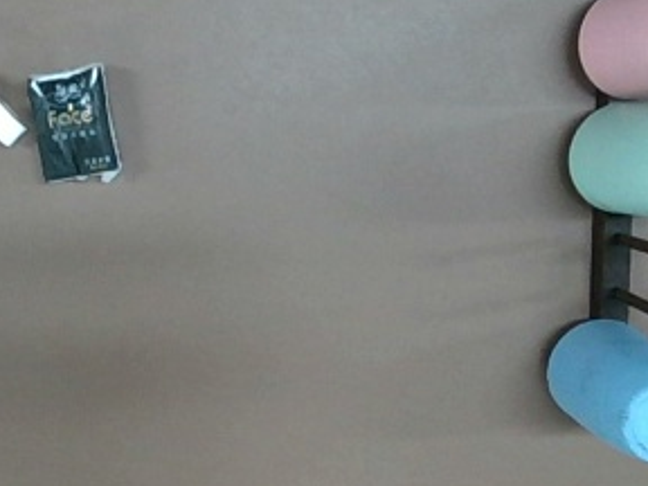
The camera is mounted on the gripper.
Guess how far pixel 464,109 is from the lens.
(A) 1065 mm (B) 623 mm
(B)
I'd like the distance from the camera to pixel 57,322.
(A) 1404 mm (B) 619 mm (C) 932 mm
(B)
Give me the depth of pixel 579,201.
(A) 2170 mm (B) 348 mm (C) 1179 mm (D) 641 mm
(D)
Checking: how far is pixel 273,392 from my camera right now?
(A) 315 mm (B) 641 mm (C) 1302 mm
(B)
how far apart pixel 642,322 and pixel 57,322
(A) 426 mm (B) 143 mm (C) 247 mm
(A)
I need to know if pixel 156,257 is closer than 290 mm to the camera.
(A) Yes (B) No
(B)
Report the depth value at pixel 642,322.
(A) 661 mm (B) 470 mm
(A)
